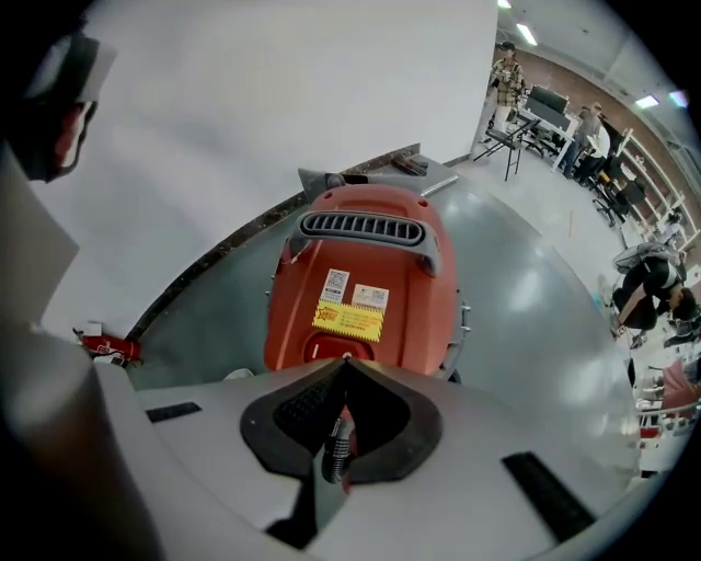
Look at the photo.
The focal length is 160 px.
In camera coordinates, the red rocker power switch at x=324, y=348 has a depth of 13.7 centimeters.
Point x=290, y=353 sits 14.0 centimeters from the camera.
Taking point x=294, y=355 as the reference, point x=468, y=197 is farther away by 62.8 centimeters.
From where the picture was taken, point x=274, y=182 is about 68.4 centimeters away.
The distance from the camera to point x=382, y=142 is 83.4 centimeters.
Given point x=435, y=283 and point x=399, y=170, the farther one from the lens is point x=399, y=170.
